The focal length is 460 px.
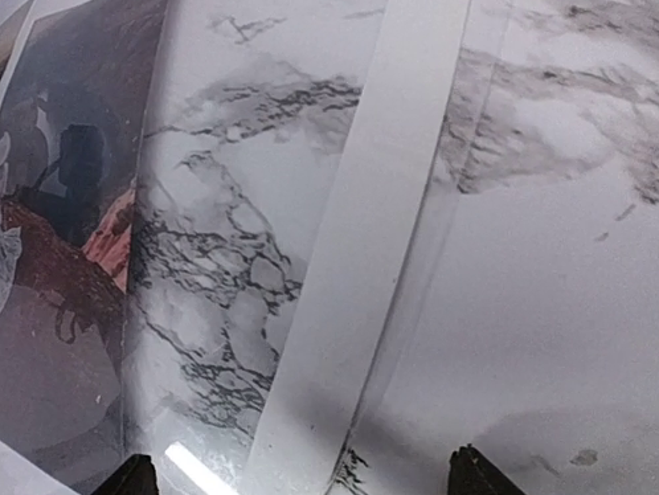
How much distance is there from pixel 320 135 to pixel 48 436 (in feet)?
0.567

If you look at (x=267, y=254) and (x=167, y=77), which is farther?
(x=167, y=77)

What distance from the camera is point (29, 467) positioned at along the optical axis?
17.0 centimetres

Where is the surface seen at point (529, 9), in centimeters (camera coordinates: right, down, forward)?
(5.5, -6.4, 10.5)

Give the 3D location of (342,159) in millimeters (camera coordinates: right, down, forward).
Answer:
(4, -24, 124)

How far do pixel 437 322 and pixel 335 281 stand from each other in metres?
0.029

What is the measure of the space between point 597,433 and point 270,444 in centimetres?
8.6

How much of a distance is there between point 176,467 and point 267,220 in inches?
3.42

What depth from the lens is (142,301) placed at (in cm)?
14.9

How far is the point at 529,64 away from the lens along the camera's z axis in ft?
0.340

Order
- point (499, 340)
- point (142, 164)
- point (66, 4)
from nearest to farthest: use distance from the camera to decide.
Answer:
point (499, 340), point (142, 164), point (66, 4)

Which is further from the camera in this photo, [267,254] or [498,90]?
[267,254]

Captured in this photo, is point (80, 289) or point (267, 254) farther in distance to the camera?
point (80, 289)

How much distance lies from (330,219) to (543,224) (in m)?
0.055

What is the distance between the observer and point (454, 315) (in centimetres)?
10.4

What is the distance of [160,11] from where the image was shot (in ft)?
0.565

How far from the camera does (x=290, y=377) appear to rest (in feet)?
0.395

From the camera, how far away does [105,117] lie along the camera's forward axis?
0.173 m

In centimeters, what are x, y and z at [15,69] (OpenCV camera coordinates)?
(-20.9, -12.1, 23.8)

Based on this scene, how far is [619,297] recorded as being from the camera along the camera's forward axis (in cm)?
8.8

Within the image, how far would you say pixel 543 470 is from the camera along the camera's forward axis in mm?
89

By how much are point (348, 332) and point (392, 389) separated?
1.8cm

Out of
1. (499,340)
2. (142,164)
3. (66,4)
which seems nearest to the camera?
(499,340)
